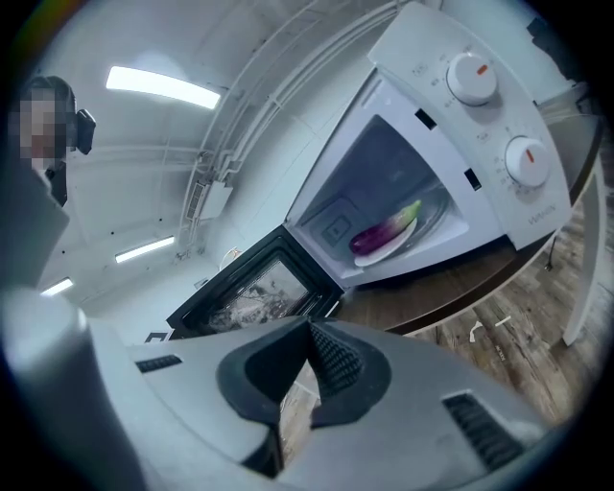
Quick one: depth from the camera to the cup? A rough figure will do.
No cup in this image.

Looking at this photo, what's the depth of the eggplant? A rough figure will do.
About 25 cm.

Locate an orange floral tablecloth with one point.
Orange floral tablecloth not found.

